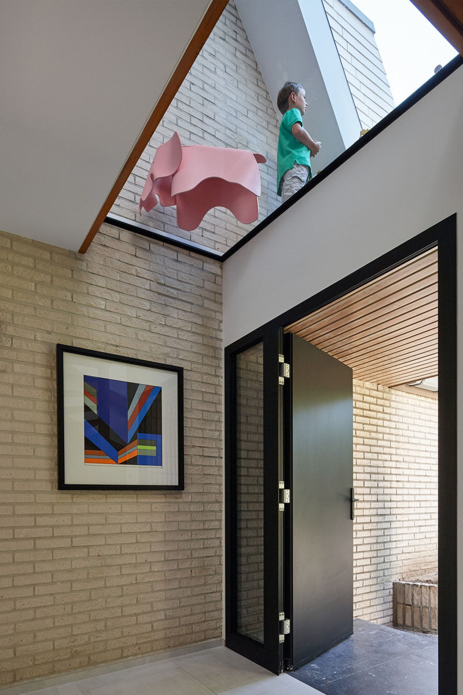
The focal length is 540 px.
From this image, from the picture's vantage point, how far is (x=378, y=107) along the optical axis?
386 centimetres

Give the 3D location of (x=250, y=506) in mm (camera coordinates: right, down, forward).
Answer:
(147, 1203, 4082)

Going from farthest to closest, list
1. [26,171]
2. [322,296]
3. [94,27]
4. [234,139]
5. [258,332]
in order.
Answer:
[234,139] → [258,332] → [322,296] → [26,171] → [94,27]

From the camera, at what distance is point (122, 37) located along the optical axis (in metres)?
2.12

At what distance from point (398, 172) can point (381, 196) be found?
158 millimetres

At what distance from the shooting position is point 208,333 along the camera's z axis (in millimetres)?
4535

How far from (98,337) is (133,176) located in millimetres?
1482

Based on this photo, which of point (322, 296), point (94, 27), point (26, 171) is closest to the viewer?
point (94, 27)

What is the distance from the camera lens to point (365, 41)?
157 inches

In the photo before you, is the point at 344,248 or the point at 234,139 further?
the point at 234,139

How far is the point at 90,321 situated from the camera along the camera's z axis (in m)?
3.84

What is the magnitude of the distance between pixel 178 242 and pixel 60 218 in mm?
1189

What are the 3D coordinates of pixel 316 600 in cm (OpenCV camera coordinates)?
(62, 186, 396)

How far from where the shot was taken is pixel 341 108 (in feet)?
14.4

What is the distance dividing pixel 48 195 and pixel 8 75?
95cm

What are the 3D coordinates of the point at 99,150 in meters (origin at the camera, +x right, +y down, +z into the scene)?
(-0.67, -1.00, 2.75)

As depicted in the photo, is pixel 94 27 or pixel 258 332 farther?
pixel 258 332

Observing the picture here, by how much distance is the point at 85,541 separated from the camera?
11.7 ft

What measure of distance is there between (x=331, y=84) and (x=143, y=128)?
2.72 meters

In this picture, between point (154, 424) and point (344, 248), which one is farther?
point (154, 424)

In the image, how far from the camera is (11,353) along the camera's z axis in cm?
345

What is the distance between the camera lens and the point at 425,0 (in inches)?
68.9

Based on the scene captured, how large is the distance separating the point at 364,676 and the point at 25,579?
2.26 meters
